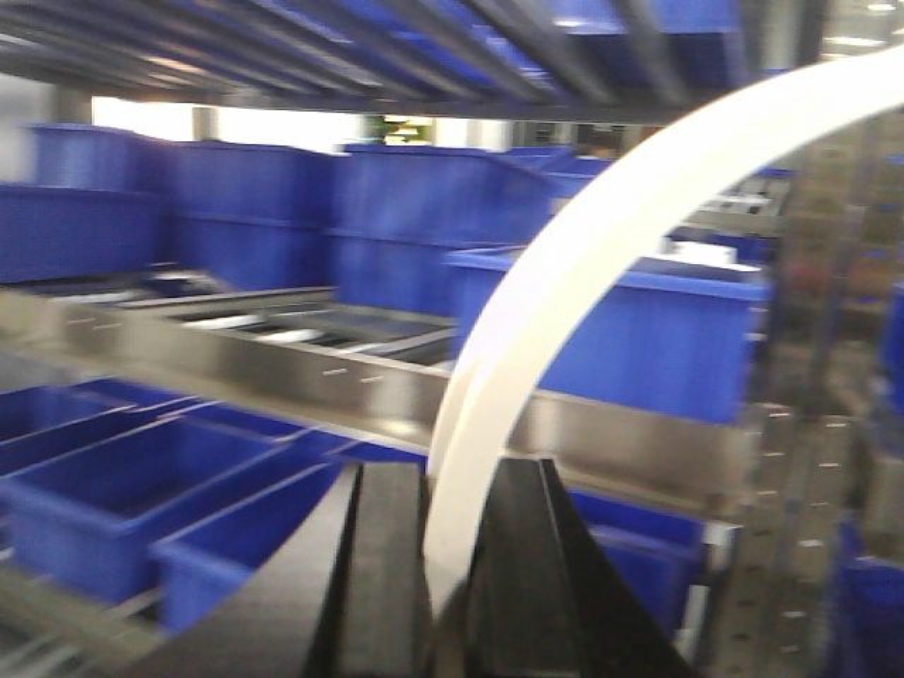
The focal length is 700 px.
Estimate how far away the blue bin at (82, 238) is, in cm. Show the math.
True size ≈ 17.0 cm
Edge pixels: (82, 191), (82, 276)
Apparent size = 276 - 191 = 85 px
Depth = focal length * true size / apparent size = 700 * 17.0 / 85 = 140.0 cm
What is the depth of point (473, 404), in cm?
8.8
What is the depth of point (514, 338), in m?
0.086
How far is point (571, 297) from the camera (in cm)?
8.5
